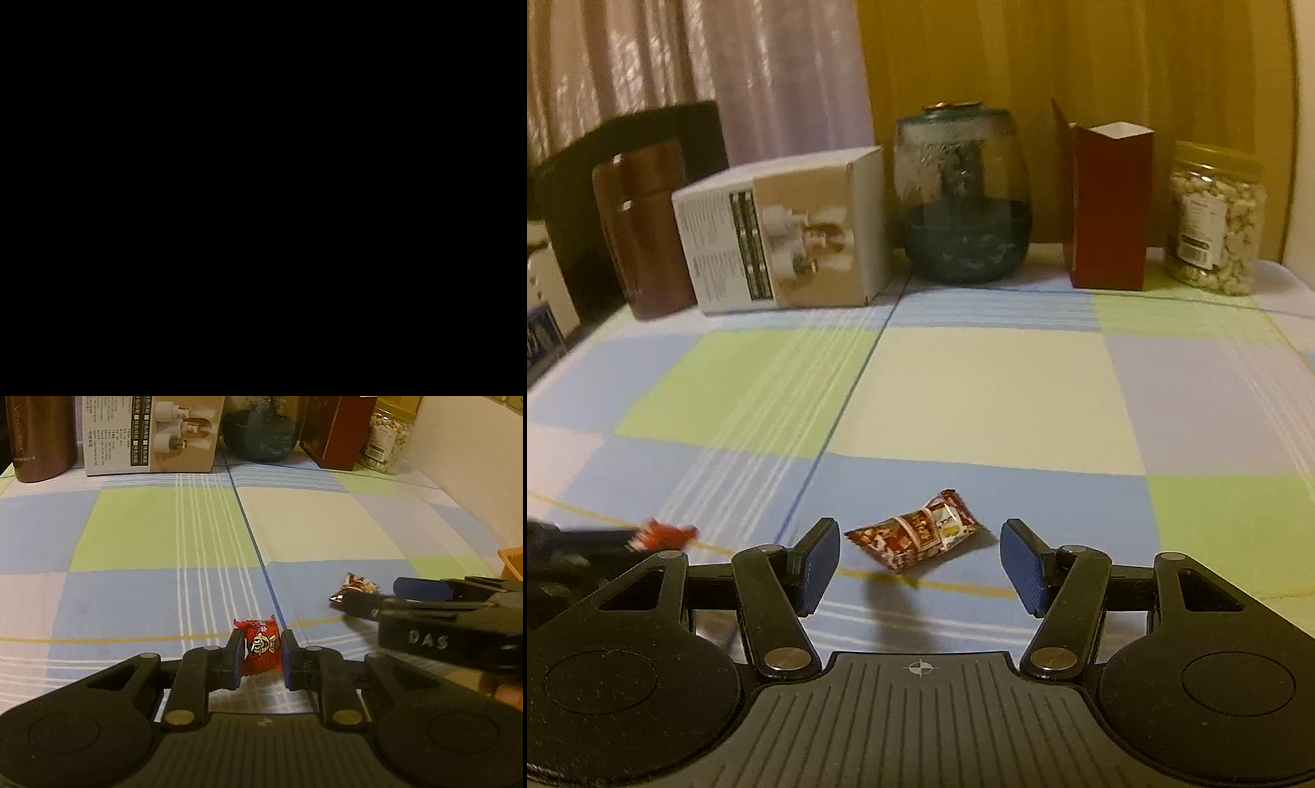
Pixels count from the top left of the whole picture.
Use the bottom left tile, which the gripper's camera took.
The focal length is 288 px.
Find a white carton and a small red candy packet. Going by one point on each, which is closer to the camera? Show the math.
White carton: pixel (153, 423), depth ≈ 30.5 cm
Small red candy packet: pixel (262, 649), depth ≈ 14.4 cm
Comparison: 14.4 < 30.5
Closer to the camera: small red candy packet
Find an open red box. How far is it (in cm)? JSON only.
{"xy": [339, 423], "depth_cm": 39.8}
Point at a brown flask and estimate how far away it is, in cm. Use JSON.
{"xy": [39, 413], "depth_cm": 24.6}
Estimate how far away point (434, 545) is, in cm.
34.0
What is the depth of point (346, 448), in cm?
43.2
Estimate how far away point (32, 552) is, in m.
0.211
